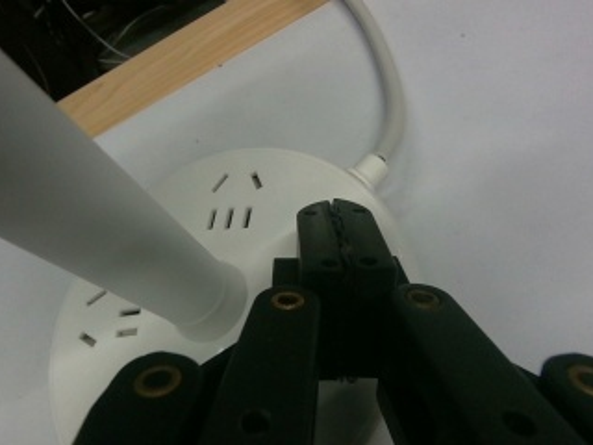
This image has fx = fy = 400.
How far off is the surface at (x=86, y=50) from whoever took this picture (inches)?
~51.6 inches
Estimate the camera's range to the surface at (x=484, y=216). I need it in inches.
~5.4 inches
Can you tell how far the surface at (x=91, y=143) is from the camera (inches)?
~2.7 inches
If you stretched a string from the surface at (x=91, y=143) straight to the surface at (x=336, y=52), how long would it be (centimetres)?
~15.7 centimetres
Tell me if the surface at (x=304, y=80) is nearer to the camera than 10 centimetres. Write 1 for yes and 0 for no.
0
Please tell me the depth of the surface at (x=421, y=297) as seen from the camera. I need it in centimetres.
~7.5 centimetres
